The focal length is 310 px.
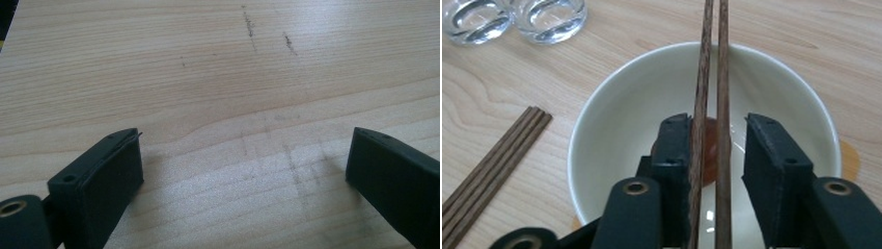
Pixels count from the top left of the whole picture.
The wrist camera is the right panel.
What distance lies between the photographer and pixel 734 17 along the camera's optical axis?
0.885ft

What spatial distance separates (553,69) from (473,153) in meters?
0.088

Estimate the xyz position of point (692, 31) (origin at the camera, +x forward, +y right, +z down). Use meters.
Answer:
(0.268, 0.027, -0.082)

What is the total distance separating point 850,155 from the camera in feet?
0.617

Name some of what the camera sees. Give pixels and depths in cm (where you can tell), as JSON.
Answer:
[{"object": "chopsticks", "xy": [723, 43]}, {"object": "bowl", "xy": [625, 113], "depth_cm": 17.3}]

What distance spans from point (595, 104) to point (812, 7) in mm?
221

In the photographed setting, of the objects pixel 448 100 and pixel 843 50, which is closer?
pixel 843 50

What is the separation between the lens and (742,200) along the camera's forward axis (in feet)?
0.613

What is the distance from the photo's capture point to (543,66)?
270 millimetres

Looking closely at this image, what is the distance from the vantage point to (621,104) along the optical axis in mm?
170

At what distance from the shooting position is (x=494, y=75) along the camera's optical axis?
10.74 inches

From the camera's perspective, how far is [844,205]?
0.199ft

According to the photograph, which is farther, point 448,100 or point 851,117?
point 448,100

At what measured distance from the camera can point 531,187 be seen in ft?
0.702

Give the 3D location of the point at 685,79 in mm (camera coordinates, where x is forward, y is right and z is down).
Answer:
(178, 14, -26)

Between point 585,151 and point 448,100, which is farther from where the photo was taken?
point 448,100

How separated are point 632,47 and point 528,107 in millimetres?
97

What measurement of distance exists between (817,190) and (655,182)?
3.7cm
